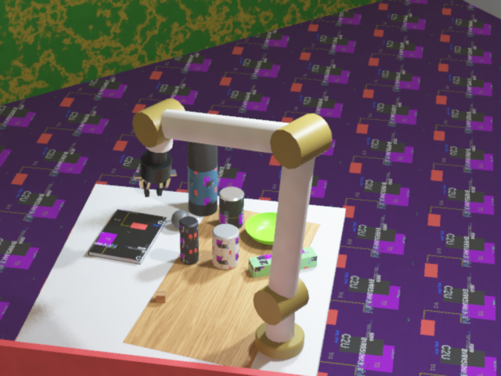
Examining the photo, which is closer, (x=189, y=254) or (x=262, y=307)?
(x=262, y=307)

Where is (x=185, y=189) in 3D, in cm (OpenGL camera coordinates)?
(-28.7, -0.5, -533.3)

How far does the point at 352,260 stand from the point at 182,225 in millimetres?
1708

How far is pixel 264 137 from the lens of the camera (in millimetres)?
2756

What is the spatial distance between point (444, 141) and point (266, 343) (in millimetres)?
2897

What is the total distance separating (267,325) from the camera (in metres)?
3.04

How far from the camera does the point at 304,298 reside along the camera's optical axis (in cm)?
299.9

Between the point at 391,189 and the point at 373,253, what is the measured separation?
0.51 meters

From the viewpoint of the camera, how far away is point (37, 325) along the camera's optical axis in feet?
10.29

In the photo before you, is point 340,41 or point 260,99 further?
point 340,41

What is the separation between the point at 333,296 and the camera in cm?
468.6

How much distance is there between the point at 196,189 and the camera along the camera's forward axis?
139.10 inches

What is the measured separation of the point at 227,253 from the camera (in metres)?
3.32

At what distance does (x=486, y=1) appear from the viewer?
22.908ft

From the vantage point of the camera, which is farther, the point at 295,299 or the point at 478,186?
the point at 478,186

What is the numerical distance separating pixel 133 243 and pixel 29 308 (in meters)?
1.31

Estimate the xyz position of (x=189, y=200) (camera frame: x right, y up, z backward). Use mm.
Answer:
(-181, -36, -3575)

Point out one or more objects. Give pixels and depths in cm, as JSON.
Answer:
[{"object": "book", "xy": [127, 236], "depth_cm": 346.2}]
